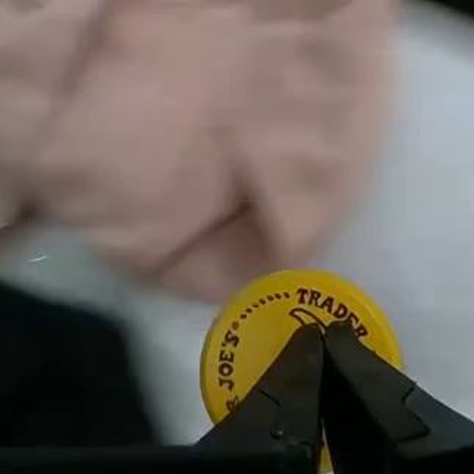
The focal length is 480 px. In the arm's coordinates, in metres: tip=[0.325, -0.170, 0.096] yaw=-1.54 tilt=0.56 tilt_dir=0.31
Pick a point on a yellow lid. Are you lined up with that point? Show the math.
Yellow lid: at (288, 300)
Where the gripper would land: (344, 349)
Gap right in the image ≈ -0.007 m
Gap up in the image ≈ 0.010 m
Image right, in the arm's axes = (cos(yaw), sin(yaw)) = (cos(-1.54), sin(-1.54)) = (0.031, -1.000)
Image up, in the arm's axes = (-sin(yaw), cos(yaw)) = (1.000, 0.031)
Move = gap right · image right + gap up · image up = -0.007 · (0.031, -1.000) + 0.010 · (1.000, 0.031) = (0.010, 0.007) m
New position = tip + move = (0.325, -0.170) + (0.010, 0.007) = (0.335, -0.163) m
Length of the move = √(0.010² + 0.007²) = 0.012 m
Lined up (within 0.02 m)? 0.012 < 0.02, so yes
